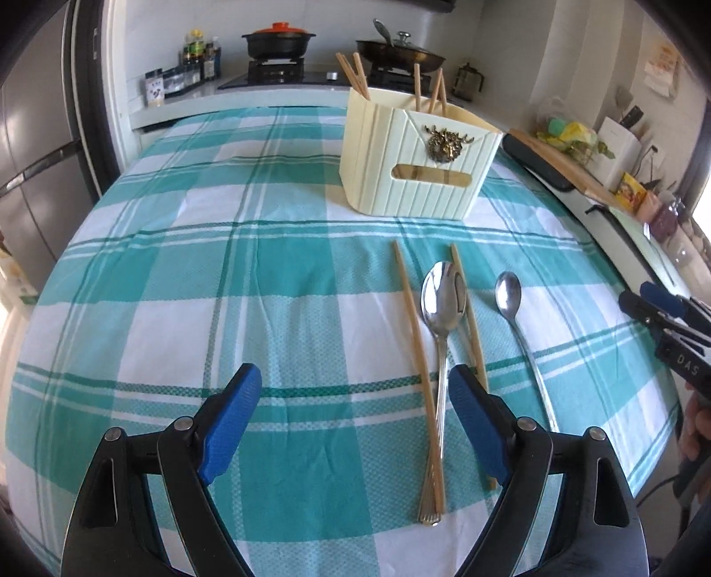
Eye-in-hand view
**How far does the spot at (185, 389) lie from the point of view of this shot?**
Somewhere near 15.0 centimeters.

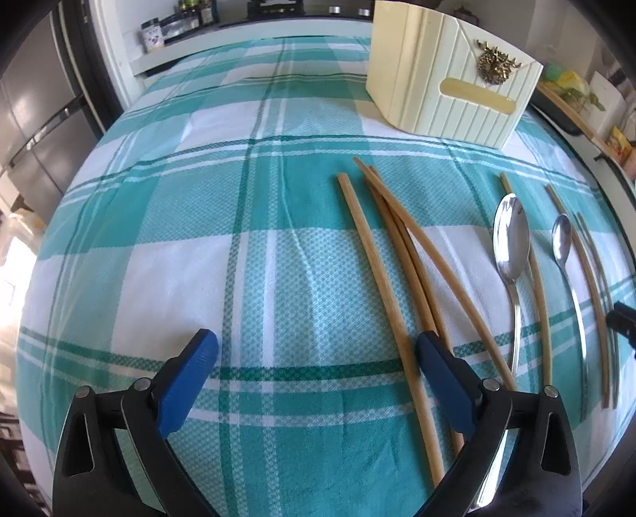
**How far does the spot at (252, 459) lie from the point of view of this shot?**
Somewhere near 8.3 centimeters.

